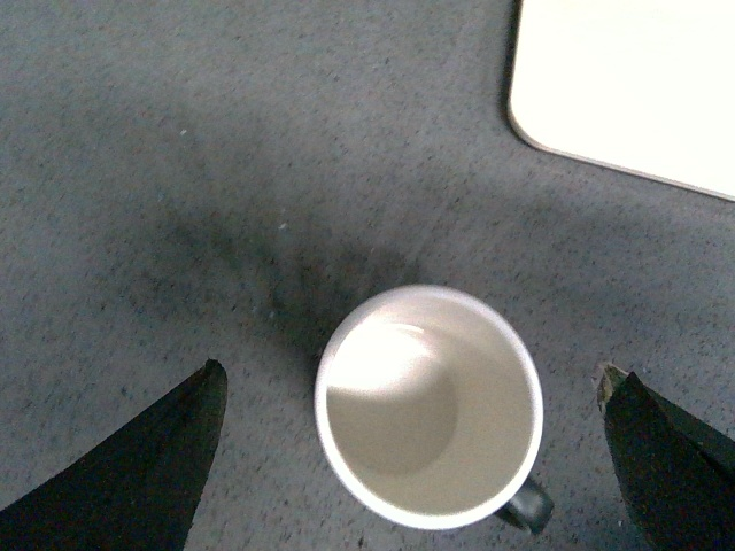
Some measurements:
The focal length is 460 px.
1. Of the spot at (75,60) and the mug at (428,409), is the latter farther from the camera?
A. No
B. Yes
A
